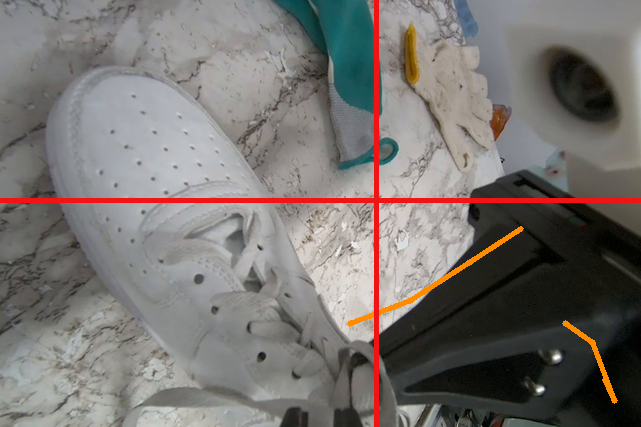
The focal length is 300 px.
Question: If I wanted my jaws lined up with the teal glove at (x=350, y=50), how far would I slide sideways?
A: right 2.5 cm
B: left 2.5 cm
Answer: A

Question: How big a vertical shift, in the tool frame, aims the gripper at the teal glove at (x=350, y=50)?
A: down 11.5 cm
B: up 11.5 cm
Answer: B

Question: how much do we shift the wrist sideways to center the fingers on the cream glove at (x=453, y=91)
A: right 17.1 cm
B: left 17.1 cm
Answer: A

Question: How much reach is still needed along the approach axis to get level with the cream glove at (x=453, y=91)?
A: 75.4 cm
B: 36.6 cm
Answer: B

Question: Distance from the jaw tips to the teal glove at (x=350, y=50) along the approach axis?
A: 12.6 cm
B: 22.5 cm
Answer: B

